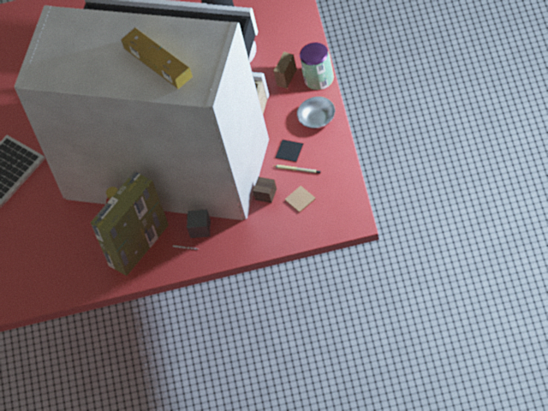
How far away from the viewer does the block at [265, 189] sit? Reply in plain English.
Around 4.38 m.

Please give distance of the box at [285, 69] from the block at [265, 189]. Reply in plain English.
Roughly 0.35 m.

quick q: the spot at pixel [402, 32] under 2.5 m from the cam?
no

Looking at this photo, what's the depth of the box at [285, 69]? Reply in plain English.
That's 4.55 m.

